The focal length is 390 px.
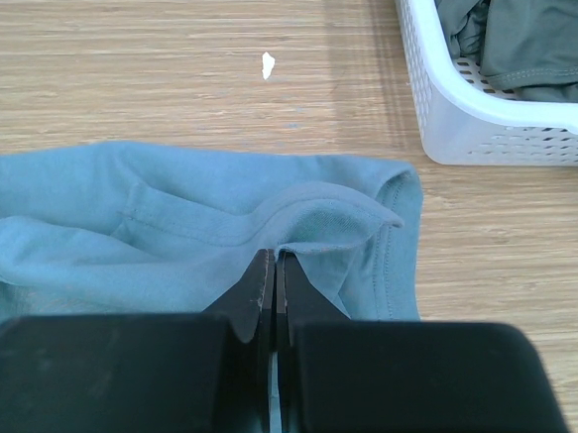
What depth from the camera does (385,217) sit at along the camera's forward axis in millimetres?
173

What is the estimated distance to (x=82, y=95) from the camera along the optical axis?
0.298 m

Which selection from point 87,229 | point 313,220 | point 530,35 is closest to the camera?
point 313,220

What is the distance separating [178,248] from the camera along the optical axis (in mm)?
231

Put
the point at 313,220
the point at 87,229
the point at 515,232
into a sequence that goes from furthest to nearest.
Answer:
the point at 515,232
the point at 87,229
the point at 313,220

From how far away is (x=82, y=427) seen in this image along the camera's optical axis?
0.029 m

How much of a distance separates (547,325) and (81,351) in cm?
28.4

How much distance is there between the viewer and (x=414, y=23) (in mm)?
207

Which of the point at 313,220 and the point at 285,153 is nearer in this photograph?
the point at 313,220

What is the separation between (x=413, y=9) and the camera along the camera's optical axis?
0.686ft

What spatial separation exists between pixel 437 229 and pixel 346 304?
92 mm

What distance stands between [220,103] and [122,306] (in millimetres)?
172

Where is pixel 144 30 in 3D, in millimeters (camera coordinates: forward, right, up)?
(329, -124, 160)

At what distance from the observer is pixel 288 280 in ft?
0.366

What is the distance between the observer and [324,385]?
3.2 cm

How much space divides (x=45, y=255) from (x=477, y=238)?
0.268 m

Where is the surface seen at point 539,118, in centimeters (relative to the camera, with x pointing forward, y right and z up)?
(18.0, 11.6, 4.6)

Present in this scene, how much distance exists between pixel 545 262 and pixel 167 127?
0.284 metres

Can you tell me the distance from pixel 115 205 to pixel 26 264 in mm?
61

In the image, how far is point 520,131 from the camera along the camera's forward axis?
211 mm

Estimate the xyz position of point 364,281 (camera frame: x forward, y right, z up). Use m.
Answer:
(0.227, 0.044, -0.038)

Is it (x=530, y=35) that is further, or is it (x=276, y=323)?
(x=530, y=35)

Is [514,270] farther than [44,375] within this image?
Yes
